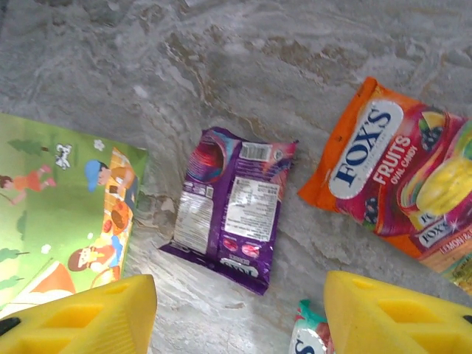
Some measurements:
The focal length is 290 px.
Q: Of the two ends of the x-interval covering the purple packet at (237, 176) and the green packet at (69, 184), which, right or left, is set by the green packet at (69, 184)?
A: left
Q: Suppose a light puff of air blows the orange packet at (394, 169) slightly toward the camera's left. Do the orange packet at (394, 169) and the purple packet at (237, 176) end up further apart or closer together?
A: closer together
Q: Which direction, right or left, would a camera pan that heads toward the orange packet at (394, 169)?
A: right
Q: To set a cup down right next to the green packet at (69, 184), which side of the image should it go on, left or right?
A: left
